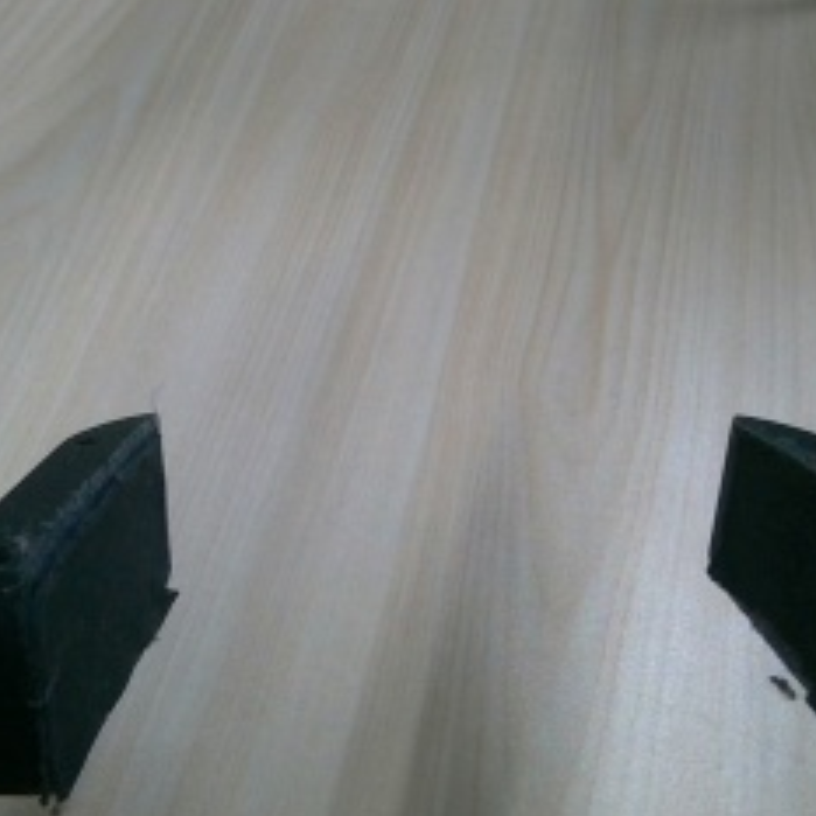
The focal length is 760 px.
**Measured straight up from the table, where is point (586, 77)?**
Around 0.0 centimeters

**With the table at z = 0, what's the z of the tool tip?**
Around 6.2 centimeters

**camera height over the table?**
Around 16.3 centimeters

